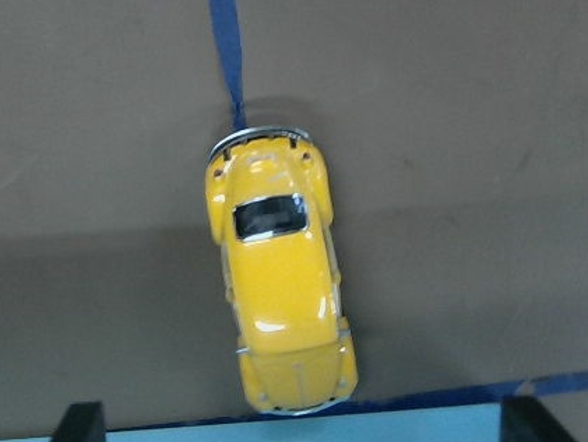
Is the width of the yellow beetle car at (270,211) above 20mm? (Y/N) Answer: Y
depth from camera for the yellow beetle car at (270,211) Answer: About 23.8cm from the camera.
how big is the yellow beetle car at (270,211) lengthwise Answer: That's around 12.1cm.
